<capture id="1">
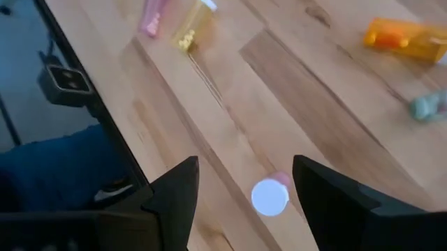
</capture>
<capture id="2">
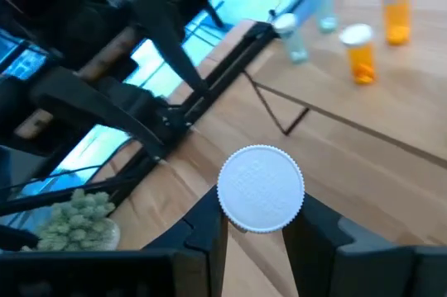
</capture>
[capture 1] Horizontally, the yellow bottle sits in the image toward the right.
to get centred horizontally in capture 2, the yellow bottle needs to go left.
